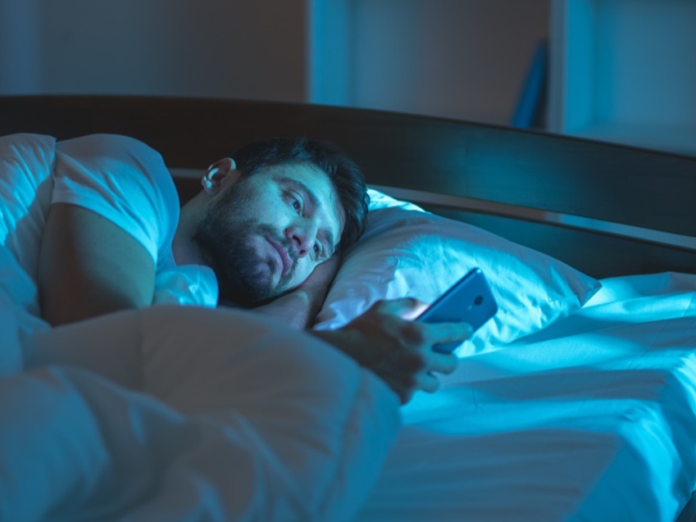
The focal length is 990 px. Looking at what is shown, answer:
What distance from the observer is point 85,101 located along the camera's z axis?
1894 mm

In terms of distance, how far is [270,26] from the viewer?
2687mm

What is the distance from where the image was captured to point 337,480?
0.72 m

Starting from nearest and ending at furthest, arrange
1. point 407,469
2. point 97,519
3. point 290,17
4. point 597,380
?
point 97,519, point 407,469, point 597,380, point 290,17

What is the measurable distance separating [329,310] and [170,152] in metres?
0.69

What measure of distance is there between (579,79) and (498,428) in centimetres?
138

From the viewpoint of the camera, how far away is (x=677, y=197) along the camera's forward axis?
61.3 inches

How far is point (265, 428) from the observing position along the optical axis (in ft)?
2.38

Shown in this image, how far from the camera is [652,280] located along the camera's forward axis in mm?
1548

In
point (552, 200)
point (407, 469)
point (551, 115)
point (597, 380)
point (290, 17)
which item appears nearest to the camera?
point (407, 469)

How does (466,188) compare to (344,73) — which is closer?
(466,188)

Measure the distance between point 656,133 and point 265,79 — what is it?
1.05m

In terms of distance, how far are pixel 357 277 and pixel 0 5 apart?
1620 mm

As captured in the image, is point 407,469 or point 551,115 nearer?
point 407,469

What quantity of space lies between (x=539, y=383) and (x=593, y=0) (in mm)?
1392

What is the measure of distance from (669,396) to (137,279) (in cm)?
65

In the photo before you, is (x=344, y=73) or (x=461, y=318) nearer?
(x=461, y=318)

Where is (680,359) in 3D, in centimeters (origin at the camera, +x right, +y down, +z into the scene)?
(42, 12, 126)

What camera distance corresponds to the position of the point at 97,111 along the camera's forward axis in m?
1.90

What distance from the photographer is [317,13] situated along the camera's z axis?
241 cm

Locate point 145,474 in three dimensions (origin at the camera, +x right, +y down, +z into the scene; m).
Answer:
(-0.14, 0.15, 0.69)

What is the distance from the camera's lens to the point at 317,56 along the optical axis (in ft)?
7.90

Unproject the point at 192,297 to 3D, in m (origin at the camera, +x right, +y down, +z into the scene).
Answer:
(-0.20, 0.05, 1.28)
